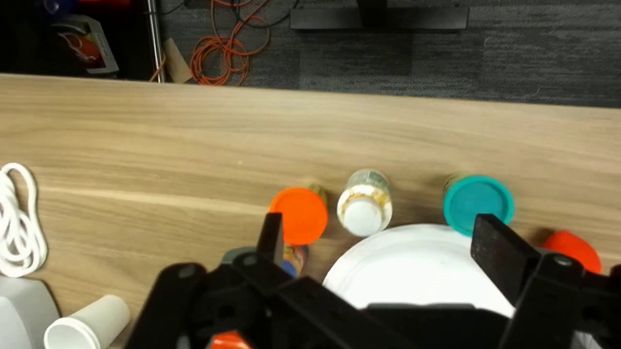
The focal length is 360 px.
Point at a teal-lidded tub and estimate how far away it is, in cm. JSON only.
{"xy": [478, 203], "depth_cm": 28.0}
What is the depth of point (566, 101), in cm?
123.7
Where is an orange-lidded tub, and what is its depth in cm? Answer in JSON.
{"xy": [299, 216], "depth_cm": 30.8}
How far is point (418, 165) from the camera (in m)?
0.331
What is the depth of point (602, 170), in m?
0.303
